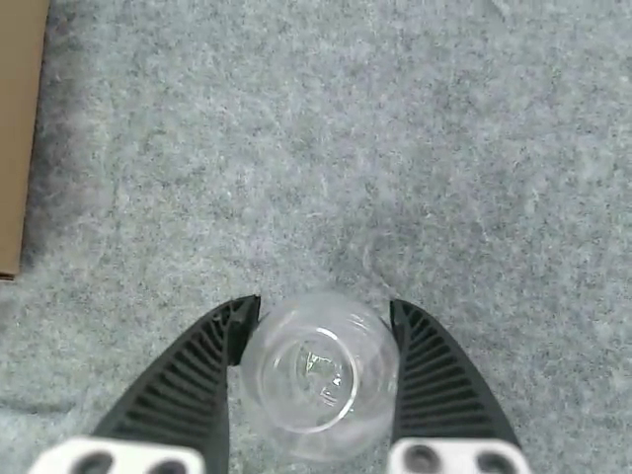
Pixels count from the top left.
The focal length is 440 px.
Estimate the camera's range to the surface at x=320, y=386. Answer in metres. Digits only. 0.130
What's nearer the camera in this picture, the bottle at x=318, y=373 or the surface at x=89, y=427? bottle at x=318, y=373
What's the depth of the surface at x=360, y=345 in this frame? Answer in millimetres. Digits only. 131
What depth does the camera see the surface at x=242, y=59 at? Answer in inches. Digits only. 9.1
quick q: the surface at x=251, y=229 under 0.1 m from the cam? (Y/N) N.
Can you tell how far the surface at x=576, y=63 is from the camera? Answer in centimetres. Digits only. 24.0
